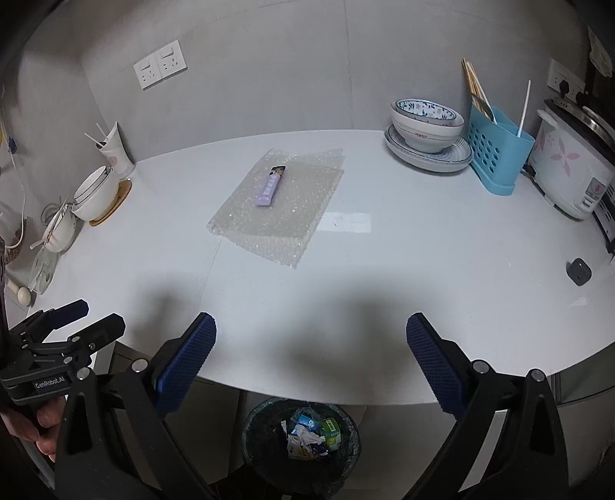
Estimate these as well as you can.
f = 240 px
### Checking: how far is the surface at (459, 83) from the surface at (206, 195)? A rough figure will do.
about 61 cm

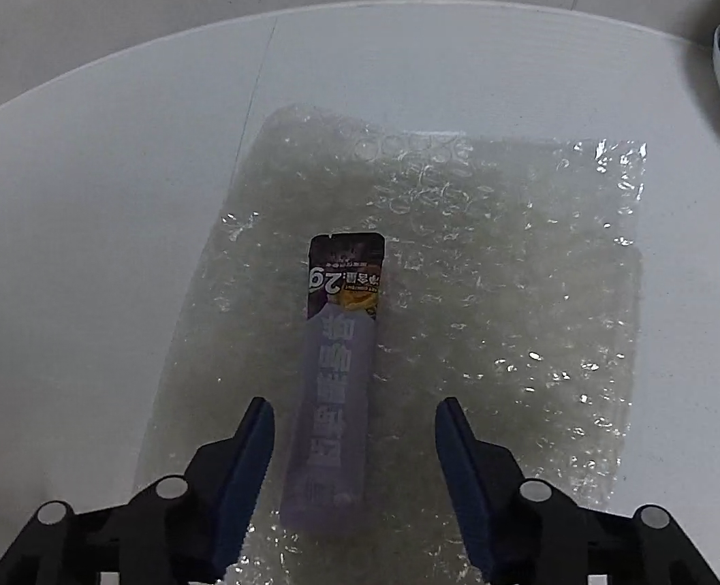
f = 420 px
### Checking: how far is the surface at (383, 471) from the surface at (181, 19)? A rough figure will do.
about 29 cm

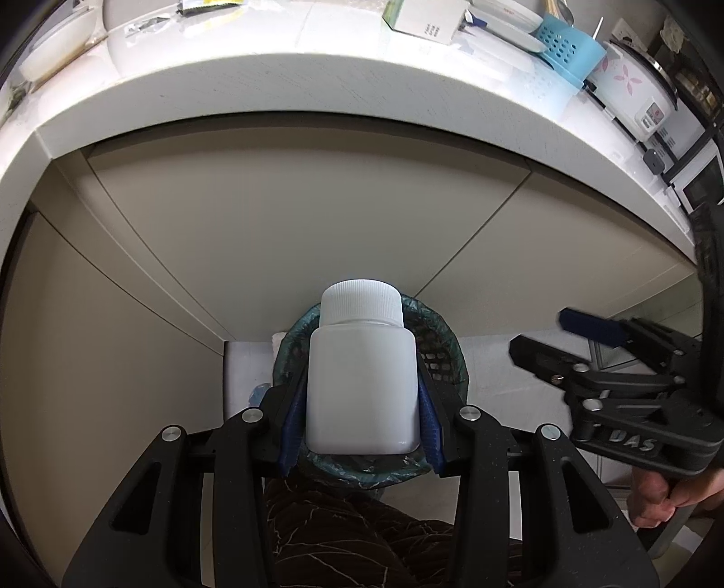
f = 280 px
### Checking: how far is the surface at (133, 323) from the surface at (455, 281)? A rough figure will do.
about 48 cm

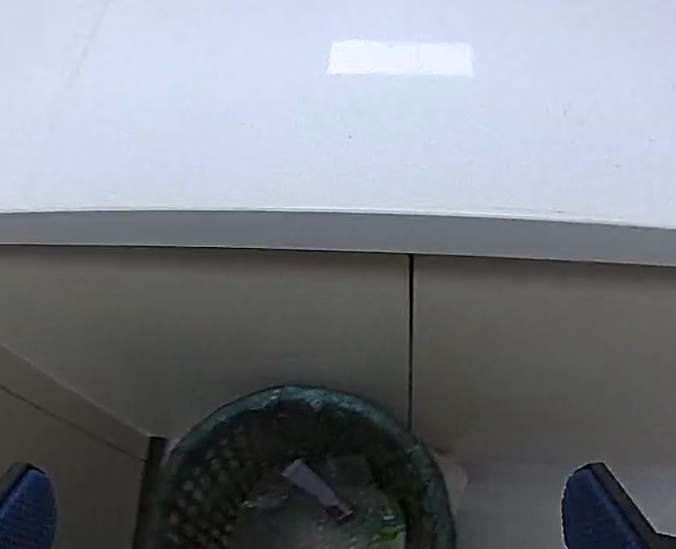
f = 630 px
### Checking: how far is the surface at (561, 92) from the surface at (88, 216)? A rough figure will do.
about 26 cm

